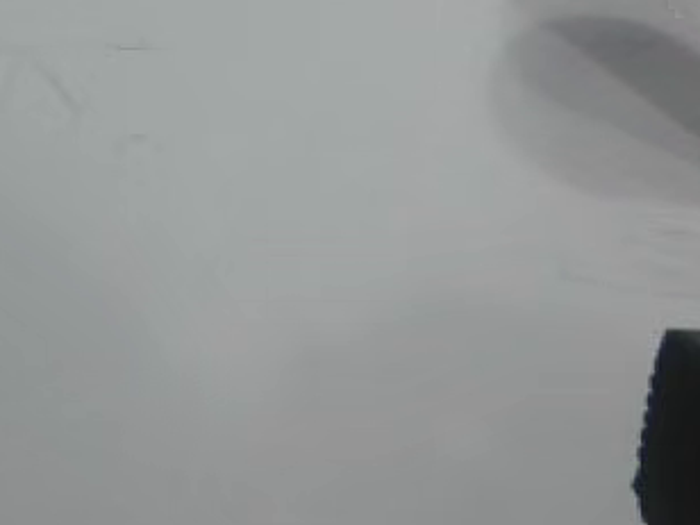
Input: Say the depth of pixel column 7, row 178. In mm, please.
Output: Around 427 mm
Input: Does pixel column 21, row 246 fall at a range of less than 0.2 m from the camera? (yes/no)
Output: No
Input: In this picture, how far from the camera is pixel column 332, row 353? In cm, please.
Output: Around 40.5 cm
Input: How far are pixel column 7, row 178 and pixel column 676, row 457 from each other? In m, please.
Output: Around 0.347 m
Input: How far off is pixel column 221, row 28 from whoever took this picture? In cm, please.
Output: Around 47.4 cm
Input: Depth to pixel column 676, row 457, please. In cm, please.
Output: Around 12.2 cm
